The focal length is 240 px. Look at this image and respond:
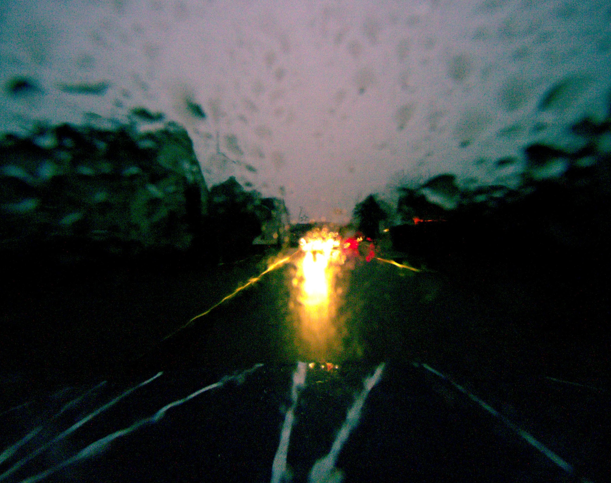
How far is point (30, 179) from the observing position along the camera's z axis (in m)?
12.9

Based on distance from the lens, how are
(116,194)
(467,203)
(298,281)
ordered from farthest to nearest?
1. (467,203)
2. (116,194)
3. (298,281)

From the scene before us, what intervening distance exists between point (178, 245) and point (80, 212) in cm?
551

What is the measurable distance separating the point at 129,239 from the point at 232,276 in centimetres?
654

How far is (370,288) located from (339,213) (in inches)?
1422

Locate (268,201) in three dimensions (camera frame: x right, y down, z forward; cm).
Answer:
(-801, -857, 5198)

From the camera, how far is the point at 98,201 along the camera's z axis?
1284cm

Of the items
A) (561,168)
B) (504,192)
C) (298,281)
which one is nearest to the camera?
(298,281)

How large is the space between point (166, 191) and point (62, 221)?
5.47 meters

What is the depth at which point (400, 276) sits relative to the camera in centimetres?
1133

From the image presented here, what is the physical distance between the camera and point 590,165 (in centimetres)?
1043

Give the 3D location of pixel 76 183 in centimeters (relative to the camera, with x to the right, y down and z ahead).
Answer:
(-1201, -302, 1244)

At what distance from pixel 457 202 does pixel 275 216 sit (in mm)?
31352

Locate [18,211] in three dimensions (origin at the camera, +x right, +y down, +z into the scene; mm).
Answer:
(-15860, -1643, 13075)

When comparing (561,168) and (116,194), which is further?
(116,194)

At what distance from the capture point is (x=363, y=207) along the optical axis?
77291 millimetres

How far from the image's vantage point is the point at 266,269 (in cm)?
1345

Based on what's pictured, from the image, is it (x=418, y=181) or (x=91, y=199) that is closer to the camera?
(x=91, y=199)

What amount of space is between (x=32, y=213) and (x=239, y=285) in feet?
44.3

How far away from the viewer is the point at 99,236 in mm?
12809

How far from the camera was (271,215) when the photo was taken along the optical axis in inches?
1864

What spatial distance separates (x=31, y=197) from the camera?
1304 centimetres
